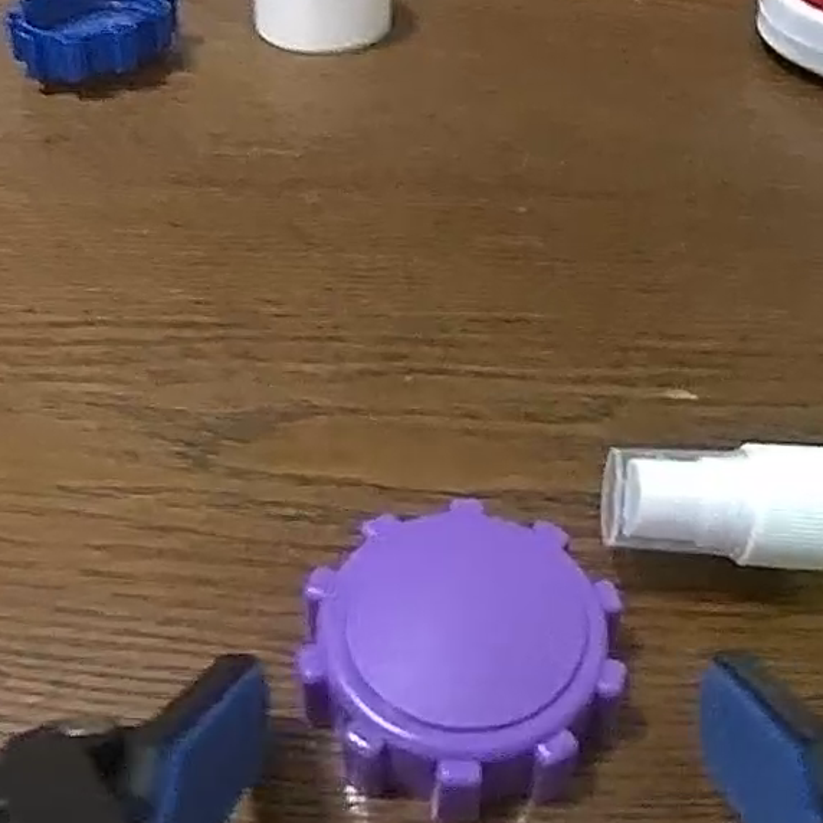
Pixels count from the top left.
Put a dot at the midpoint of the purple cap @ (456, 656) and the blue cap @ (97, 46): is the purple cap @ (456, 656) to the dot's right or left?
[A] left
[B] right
[B] right
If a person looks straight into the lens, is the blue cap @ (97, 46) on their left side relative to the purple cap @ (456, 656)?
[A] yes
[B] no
[B] no
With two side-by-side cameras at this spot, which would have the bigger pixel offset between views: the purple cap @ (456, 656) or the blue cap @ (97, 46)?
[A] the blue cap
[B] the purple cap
[B] the purple cap
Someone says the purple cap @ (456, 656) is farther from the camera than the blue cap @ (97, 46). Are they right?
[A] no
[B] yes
[A] no
